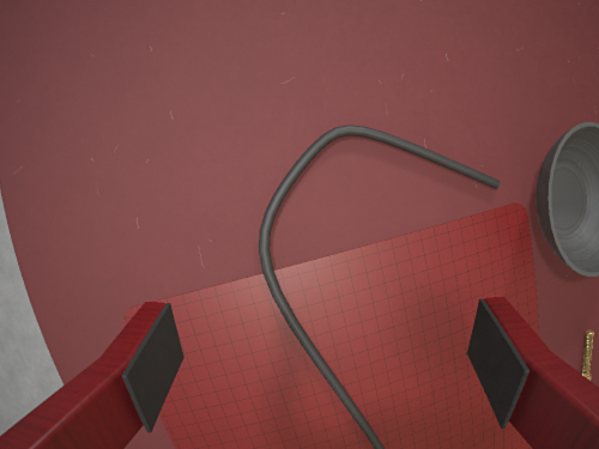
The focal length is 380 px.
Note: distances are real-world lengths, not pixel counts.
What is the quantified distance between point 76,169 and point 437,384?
0.918 ft

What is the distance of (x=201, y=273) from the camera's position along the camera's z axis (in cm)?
21.7

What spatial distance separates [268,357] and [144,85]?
0.600 ft

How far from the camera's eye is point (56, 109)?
7.85 inches

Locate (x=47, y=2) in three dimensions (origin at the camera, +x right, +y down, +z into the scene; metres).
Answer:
(-0.177, -0.155, 0.192)

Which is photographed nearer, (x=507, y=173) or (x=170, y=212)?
(x=170, y=212)

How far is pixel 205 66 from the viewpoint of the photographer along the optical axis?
0.210 m

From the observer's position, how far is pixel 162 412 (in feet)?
0.710

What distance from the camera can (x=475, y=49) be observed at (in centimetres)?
23.1

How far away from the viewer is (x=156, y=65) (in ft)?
0.677

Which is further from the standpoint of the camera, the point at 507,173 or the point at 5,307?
the point at 5,307

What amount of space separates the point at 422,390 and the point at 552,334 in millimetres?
126

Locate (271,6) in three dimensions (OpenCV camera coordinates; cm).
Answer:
(-1.9, -13.8, 21.3)

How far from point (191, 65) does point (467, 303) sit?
23.7cm

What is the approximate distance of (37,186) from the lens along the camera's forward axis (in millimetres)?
200

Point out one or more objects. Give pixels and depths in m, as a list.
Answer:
- bowl (587, 199): 0.244 m
- bolt (587, 355): 0.252 m

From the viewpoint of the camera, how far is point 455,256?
0.235m
